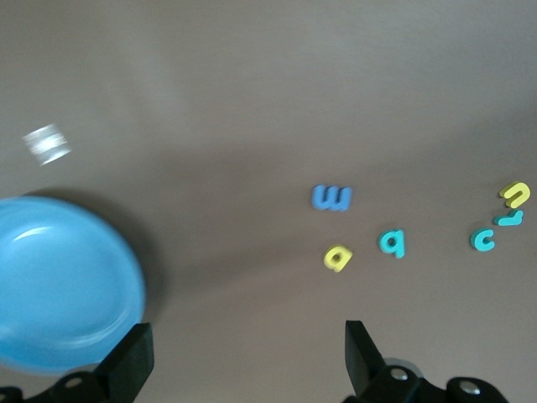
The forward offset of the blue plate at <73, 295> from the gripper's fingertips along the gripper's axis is 18 cm.
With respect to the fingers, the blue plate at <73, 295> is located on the left.
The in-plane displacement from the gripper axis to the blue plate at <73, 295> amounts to 20 cm left and 5 cm down.
